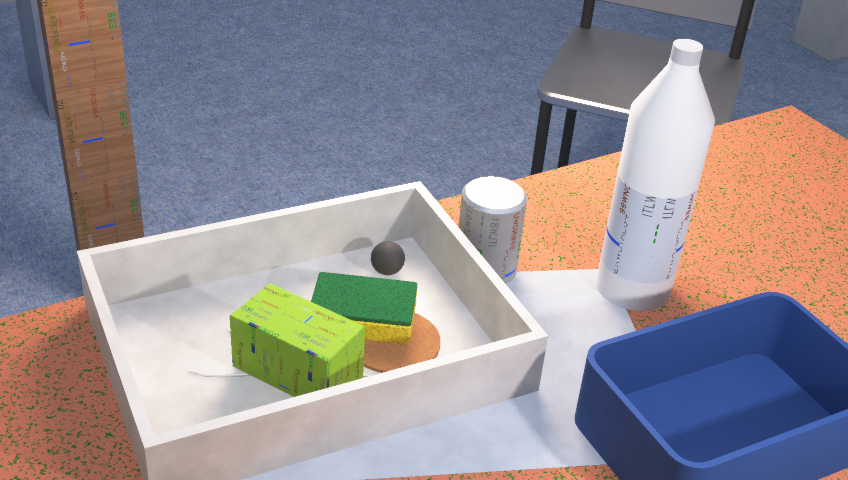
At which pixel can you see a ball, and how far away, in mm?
(387, 258), 1208 mm

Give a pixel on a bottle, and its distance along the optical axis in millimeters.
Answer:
[656, 184], 1116 millimeters

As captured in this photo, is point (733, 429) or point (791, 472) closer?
point (791, 472)

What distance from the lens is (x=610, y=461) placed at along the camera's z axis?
101.4 cm

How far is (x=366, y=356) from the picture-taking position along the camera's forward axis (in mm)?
1113

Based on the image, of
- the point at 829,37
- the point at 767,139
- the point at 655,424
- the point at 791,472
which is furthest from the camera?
the point at 829,37

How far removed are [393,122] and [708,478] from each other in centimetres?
236.6

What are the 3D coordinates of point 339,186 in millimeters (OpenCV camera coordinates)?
(-230, -146, 2892)

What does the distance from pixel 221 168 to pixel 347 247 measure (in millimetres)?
1743

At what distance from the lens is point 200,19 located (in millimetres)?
3694

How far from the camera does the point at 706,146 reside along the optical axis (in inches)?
43.59

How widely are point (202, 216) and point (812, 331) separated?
1920 mm

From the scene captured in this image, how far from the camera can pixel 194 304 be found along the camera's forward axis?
3.840 ft

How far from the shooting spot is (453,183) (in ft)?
9.65

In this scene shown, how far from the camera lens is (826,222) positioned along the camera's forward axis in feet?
4.56

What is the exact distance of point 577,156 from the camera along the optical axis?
310.0 centimetres

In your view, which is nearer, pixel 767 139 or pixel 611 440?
pixel 611 440

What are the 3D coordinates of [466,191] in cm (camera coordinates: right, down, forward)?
(4.8, -5.5, 119.3)

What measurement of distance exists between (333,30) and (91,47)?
165.1 cm
